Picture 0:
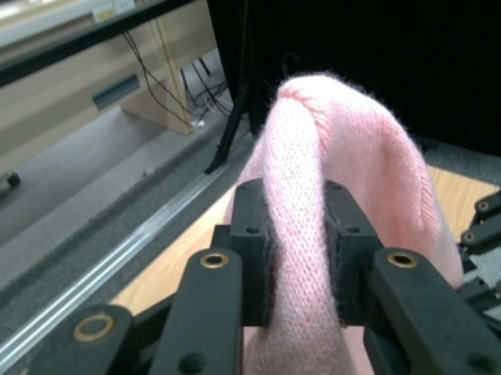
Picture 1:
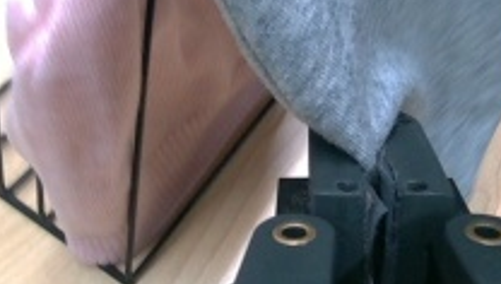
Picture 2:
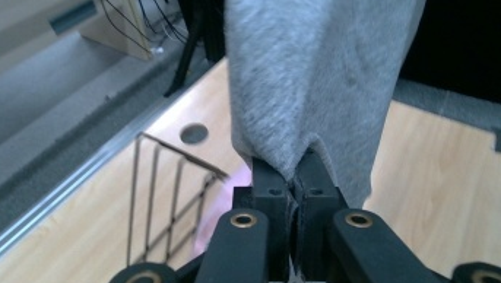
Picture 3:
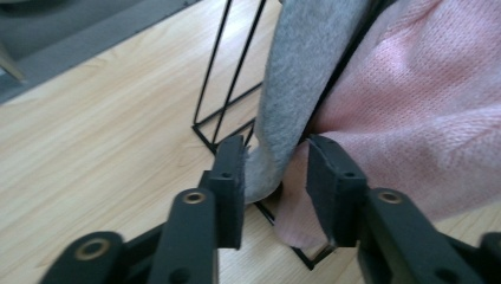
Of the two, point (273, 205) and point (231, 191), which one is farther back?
point (273, 205)
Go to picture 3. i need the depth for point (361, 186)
7.1cm
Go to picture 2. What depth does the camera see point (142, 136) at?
55.4cm
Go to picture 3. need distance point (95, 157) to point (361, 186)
23.9cm
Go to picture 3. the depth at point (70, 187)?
22.2cm
